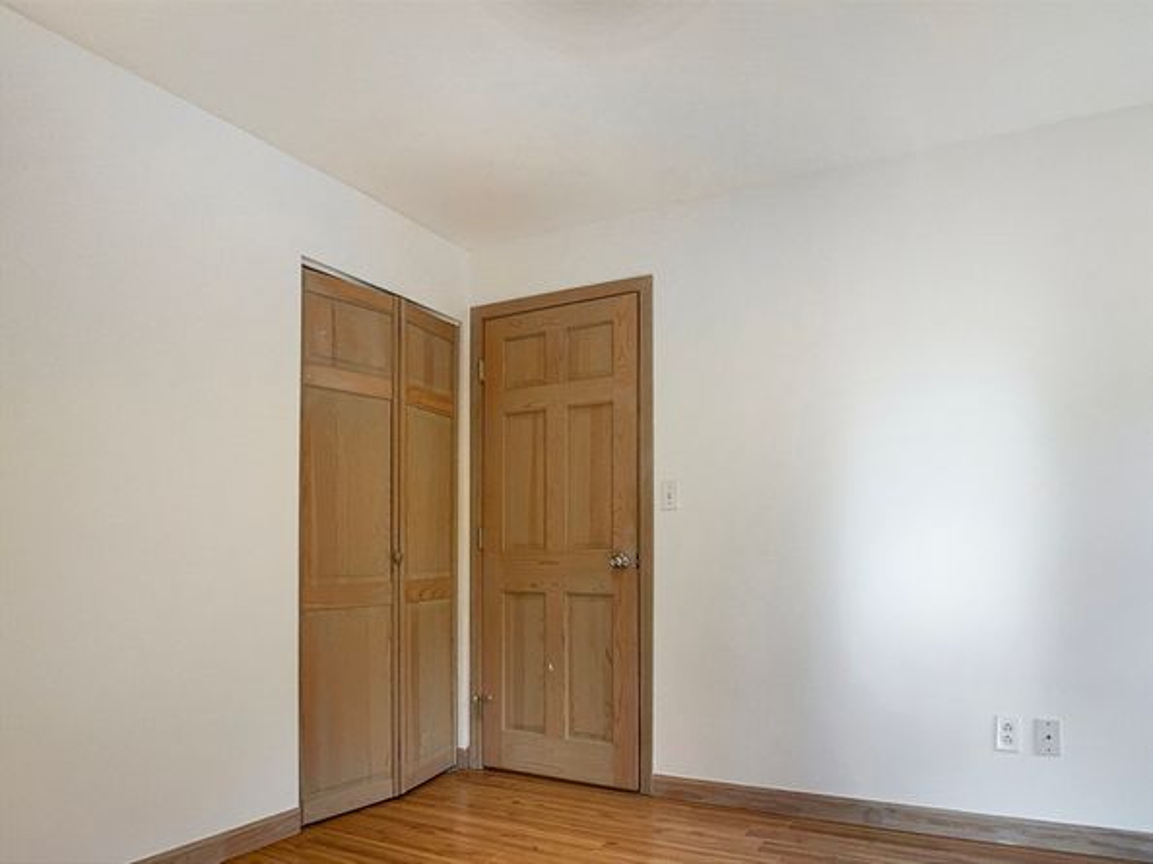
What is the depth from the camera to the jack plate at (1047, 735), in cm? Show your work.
Edges: (1047, 718), (1047, 757)
True size parallel to the image plane ≈ 12.9 cm
Size in pixels = 757 − 718 = 39 px
Focal length ≈ 930 px
Depth = focal length × true size ÷ size in pixels = 930 × 12.9 ÷ 39 = 307.6 cm
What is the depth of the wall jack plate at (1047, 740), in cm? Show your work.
Edges: (1047, 718), (1047, 757)
True size parallel to the image plane ≈ 12.9 cm
Size in pixels = 757 − 718 = 39 px
Depth = focal length × true size ÷ size in pixels = 930 × 12.9 ÷ 39 = 307.6 cm
